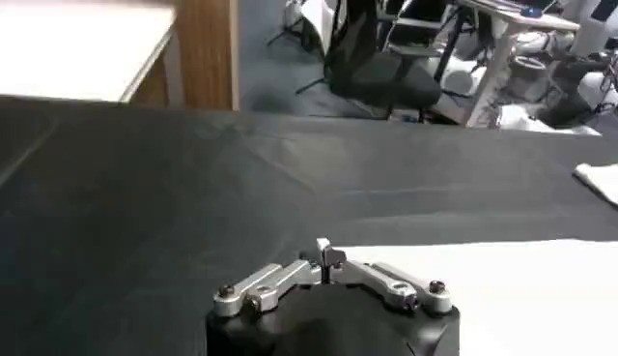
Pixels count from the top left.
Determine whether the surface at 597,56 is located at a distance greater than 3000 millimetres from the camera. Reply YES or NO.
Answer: NO
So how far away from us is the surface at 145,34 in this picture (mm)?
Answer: about 580 millimetres
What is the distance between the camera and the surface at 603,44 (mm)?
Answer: about 1434 millimetres
